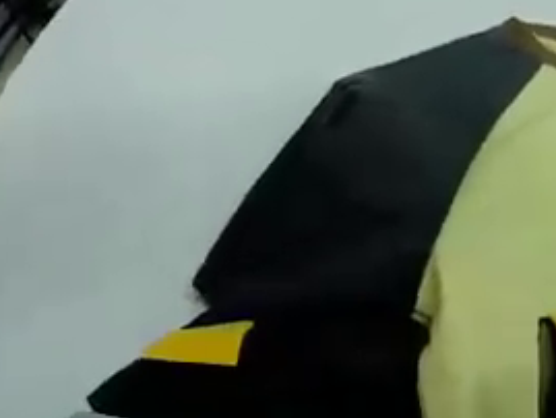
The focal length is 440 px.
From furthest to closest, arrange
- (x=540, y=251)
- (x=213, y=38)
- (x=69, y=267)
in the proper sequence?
(x=213, y=38), (x=69, y=267), (x=540, y=251)

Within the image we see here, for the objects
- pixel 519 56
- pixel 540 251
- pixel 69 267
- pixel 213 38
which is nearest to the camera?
pixel 540 251

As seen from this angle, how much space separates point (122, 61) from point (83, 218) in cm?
12.4

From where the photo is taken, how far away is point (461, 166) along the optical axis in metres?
0.185

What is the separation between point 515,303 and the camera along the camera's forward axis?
14.4 cm

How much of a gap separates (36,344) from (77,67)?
0.622 ft

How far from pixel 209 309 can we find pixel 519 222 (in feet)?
0.427

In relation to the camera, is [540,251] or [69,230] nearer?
[540,251]

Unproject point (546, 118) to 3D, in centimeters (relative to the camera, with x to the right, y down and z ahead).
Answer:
(14.2, -4.5, 19.8)

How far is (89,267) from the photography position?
0.181 meters

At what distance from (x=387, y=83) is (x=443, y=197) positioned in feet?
0.245

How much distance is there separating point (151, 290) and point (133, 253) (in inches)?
0.81

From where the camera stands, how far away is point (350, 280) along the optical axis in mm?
155

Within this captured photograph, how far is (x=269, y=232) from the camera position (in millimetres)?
173

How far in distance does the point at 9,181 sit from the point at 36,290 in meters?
0.076

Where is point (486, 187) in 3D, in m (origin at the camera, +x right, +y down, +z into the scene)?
(0.091, -0.008, 0.177)

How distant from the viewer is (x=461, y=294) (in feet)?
0.486

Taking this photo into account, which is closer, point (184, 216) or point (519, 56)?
point (184, 216)

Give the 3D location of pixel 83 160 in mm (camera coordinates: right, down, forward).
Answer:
(-105, -21, 219)

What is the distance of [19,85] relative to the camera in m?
0.268

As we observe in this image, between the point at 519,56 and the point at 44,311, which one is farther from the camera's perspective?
the point at 519,56

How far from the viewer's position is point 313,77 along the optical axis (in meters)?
0.241

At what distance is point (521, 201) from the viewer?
170 mm
